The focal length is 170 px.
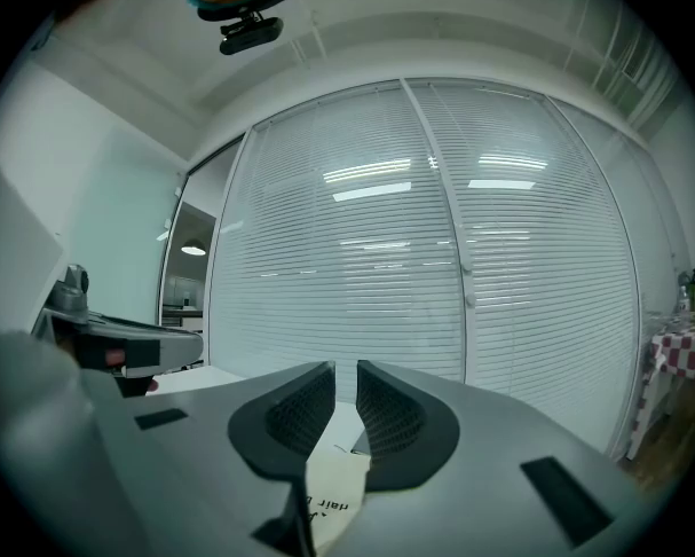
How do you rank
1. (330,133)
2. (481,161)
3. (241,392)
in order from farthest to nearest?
1. (330,133)
2. (481,161)
3. (241,392)

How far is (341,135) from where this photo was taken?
0.715 metres

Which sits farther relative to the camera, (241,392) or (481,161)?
(481,161)

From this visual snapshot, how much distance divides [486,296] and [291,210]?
797 mm

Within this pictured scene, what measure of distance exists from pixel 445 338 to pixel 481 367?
0.484 feet

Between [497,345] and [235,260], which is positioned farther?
[235,260]

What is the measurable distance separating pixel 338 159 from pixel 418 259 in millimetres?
567

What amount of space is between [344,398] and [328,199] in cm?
73.4

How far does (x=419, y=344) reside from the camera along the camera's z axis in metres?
0.483

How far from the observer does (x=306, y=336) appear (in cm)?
58.3

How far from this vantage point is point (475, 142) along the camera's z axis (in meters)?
0.515

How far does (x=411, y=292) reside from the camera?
1.693 feet

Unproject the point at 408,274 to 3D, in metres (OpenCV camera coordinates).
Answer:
(0.192, -0.013, 0.527)

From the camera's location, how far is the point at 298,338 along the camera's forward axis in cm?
59.0

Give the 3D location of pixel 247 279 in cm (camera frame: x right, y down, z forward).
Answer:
(-44.2, 0.3, 70.2)

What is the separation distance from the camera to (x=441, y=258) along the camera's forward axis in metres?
0.505

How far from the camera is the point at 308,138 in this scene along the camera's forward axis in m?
0.779

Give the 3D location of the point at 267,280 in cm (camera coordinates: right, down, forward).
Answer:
(-32.9, 0.7, 67.0)

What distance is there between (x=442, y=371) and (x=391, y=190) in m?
0.637

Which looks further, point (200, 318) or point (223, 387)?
point (200, 318)

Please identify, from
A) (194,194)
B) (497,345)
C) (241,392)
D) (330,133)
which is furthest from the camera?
(194,194)

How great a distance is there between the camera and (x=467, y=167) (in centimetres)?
51.2

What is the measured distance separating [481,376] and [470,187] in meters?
0.632
